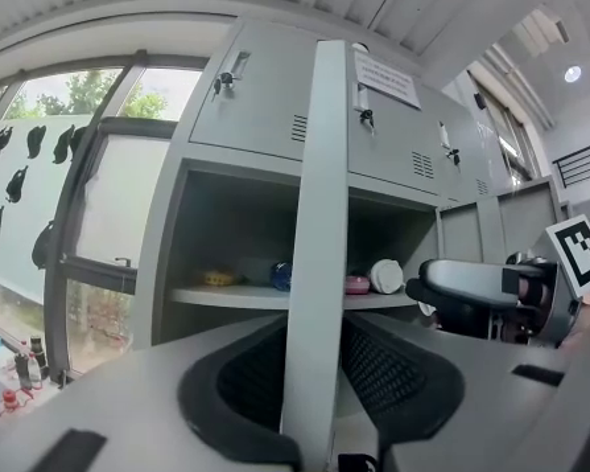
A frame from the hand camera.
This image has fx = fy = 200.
The surface at <448, 120> is at a depth of 47.8 cm.
Looking through the camera, the surface at <411, 61> is about 103.2 cm away.
The nearer to the camera, of the surface at <222, 97> and the surface at <128, 237>, is the surface at <222, 97>.
From the viewpoint of this photo, the surface at <440, 58> is 88.5 cm away.
Relative to the camera, the surface at <409, 41> sits at a depth of 97.7 cm.
